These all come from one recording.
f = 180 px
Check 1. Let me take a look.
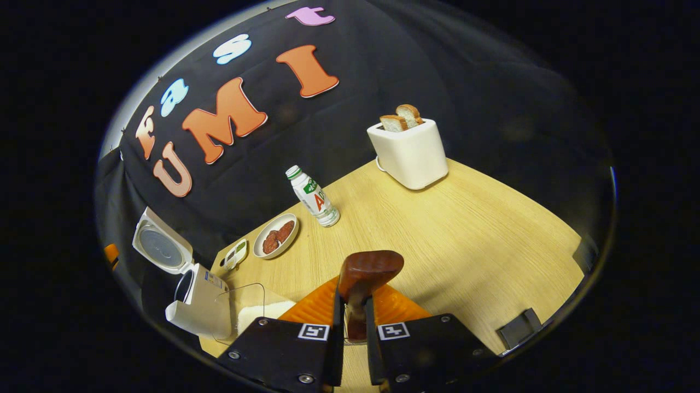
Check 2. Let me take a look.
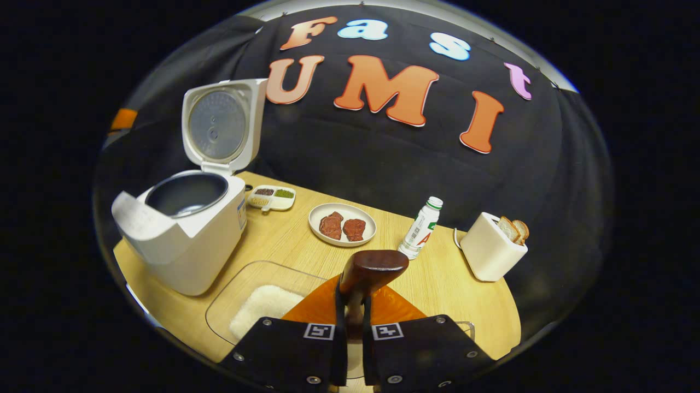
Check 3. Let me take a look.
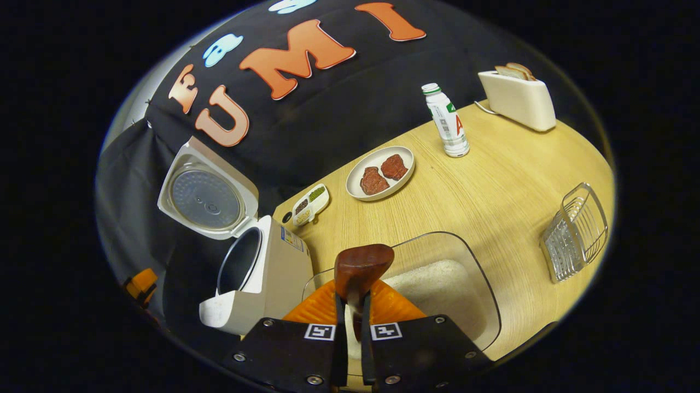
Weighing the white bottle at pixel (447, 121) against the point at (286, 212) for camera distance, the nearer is the white bottle at pixel (447, 121).
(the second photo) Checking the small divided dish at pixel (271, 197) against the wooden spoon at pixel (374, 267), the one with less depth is the wooden spoon.
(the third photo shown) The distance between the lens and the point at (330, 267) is 359 millimeters.
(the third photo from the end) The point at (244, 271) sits 497 millimeters from the camera.
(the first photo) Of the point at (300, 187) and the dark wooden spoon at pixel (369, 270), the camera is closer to the dark wooden spoon at pixel (369, 270).
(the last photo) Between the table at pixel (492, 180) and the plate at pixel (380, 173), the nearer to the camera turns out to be the table.
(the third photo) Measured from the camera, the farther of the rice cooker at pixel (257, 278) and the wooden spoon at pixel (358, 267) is the rice cooker.
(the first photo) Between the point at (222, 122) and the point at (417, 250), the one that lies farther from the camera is the point at (222, 122).
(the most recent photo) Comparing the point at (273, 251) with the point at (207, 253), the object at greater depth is the point at (207, 253).
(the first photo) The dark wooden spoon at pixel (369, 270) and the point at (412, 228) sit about 281 millimeters from each other.
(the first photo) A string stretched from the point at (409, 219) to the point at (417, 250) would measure 89 millimeters.
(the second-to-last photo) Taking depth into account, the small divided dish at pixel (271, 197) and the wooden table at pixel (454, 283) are 669 millimeters apart.
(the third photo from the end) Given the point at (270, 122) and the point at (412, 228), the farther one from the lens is the point at (270, 122).
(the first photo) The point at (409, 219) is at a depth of 357 millimeters.
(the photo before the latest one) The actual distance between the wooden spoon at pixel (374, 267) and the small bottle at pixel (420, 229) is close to 375 millimeters.
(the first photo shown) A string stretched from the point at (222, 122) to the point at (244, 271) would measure 676 millimeters.
